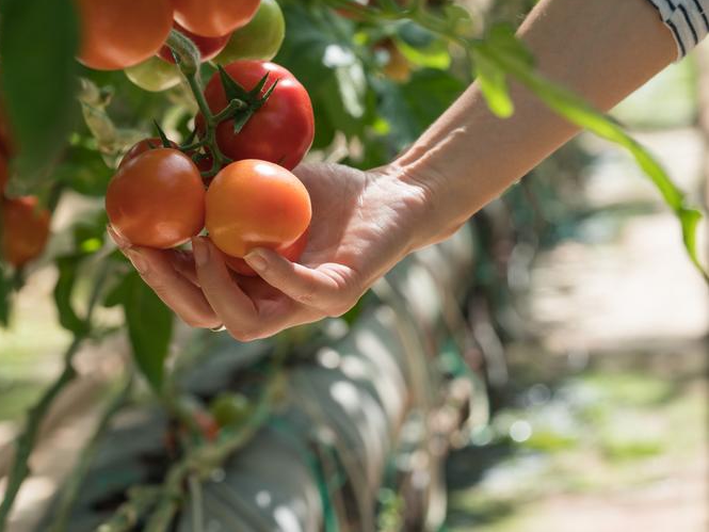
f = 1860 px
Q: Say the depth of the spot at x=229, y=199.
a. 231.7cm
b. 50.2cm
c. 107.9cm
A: c
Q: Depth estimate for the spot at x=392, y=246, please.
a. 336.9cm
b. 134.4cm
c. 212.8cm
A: b
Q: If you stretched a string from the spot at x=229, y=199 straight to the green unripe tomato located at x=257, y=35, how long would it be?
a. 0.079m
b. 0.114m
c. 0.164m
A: c
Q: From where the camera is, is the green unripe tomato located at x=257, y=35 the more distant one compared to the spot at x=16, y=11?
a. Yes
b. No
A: a
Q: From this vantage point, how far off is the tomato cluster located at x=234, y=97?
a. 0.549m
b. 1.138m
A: b
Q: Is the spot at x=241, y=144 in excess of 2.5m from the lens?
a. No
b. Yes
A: a
